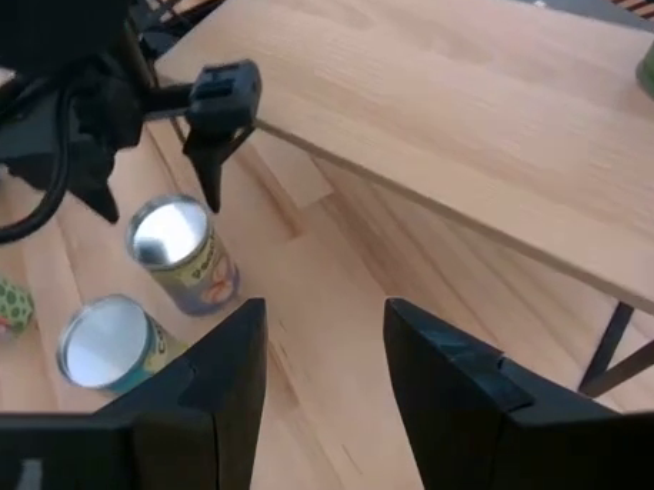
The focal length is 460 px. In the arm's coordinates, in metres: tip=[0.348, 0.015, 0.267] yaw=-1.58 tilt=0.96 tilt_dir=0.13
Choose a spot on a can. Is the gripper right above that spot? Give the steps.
Can: pixel (174, 246)
Going straight down, the gripper lands at: (378, 466)
Gap right in the picture ≈ -0.135 m
Gap up in the picture ≈ 0.144 m
Picture right, in the arm's axes = (cos(yaw), sin(yaw)) = (cos(-1.58), sin(-1.58)) = (-0.009, -1.000)
Picture up, in the arm's axes = (-sin(yaw), cos(yaw)) = (1.000, -0.009)
Move = gap right * picture right + gap up * picture up = -0.135 * (-0.009, -1.000) + 0.144 * (1.000, -0.009) = (0.145, 0.134) m
New position = tip + move = (0.348, 0.015) + (0.145, 0.134) = (0.493, 0.149) m
Length of the move = sqrt(0.145^2 + 0.134^2) = 0.197 m
Lined up (within 0.02 m)? 0.197 >= 0.02, so no
